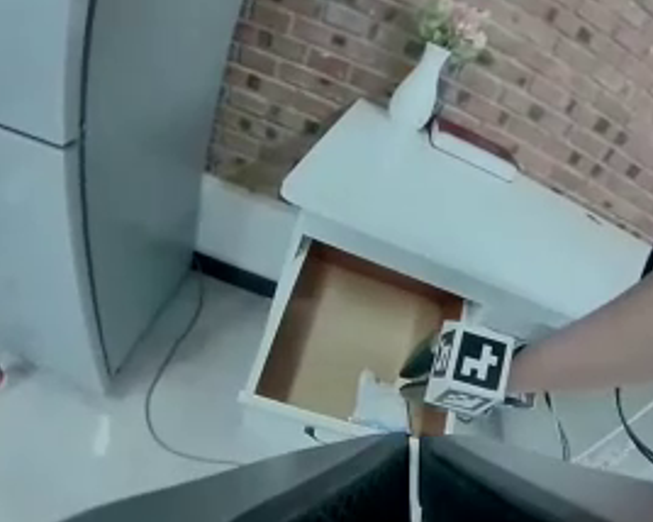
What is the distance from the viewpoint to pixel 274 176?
120.6 centimetres

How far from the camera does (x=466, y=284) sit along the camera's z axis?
1.709 ft

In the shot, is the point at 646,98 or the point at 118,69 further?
the point at 646,98

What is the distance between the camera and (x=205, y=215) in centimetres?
131.7

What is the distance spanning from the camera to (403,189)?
2.036 feet

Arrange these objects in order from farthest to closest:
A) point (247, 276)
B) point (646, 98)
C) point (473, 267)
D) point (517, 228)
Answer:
1. point (247, 276)
2. point (646, 98)
3. point (517, 228)
4. point (473, 267)

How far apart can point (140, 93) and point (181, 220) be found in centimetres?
54.2

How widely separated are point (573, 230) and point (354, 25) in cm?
80.1

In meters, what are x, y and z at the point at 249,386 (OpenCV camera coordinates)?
(-0.105, 0.165, 0.488)

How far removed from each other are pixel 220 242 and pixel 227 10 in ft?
2.57

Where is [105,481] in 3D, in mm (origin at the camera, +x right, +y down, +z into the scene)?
(-556, 521, 799)

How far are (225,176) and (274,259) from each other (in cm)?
33.8

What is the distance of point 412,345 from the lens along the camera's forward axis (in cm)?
68.1

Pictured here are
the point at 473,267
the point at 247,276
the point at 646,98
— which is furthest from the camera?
the point at 247,276

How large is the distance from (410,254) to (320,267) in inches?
9.68

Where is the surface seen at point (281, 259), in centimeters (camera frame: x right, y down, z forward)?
(-16.4, -0.4, 136.2)

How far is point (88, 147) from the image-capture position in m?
0.57

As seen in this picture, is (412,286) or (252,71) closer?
(412,286)

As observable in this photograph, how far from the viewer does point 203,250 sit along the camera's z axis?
1.41 meters

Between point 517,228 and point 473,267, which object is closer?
point 473,267

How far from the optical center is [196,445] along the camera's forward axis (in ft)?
3.11

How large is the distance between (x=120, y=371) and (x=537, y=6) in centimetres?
153.0

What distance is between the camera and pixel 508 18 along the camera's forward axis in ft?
2.57
